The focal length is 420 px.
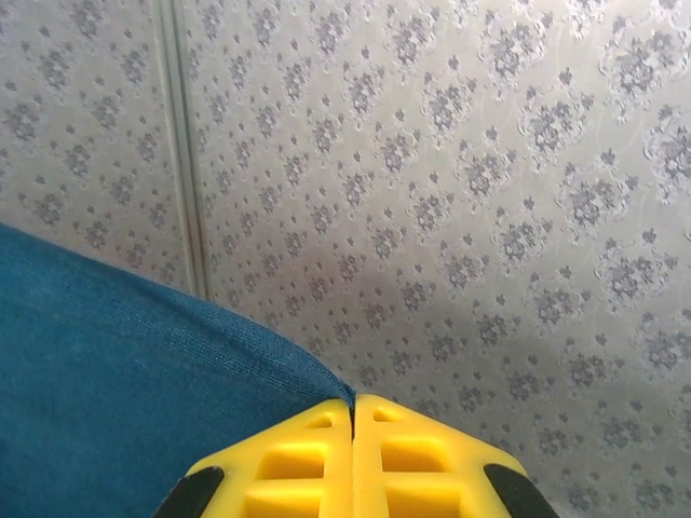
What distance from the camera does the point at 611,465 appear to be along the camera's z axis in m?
0.52

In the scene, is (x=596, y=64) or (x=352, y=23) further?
(x=352, y=23)

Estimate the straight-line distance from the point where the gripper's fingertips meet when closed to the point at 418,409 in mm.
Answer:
635

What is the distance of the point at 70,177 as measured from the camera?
64.6cm

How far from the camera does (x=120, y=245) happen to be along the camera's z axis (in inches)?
29.58

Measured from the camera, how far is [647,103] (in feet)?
1.22

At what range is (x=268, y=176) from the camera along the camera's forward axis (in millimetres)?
694

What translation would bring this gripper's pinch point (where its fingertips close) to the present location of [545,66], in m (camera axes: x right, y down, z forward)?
(0.192, -0.223, 0.313)

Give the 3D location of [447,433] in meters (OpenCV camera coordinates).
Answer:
(0.017, 0.030, 0.073)

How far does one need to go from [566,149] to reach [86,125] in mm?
665

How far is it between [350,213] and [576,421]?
1.323ft

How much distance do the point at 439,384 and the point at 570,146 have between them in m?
0.38

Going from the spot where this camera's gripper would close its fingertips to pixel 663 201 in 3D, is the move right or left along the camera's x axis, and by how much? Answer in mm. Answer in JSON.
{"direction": "right", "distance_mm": 294}

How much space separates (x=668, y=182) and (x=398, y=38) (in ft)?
1.03

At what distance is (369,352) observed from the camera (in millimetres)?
703

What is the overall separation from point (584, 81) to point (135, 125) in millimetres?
658

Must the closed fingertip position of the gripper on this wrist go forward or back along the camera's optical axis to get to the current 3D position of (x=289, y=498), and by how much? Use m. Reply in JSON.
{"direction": "back", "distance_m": 0.035}

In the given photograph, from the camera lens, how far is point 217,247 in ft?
2.83

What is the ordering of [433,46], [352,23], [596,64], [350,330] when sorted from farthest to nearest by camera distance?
1. [350,330]
2. [352,23]
3. [433,46]
4. [596,64]

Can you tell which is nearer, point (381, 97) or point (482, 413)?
point (381, 97)

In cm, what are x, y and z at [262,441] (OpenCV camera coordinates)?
(-1.4, 3.1, 7.2)

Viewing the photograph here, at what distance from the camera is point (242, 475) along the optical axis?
0.06m

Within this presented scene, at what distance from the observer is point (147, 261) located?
808 mm

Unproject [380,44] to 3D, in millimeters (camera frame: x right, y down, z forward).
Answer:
(40, -255, 497)

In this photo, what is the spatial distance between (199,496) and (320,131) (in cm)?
58.1

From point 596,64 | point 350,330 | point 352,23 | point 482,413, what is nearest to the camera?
point 596,64

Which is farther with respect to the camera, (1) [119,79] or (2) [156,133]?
(2) [156,133]
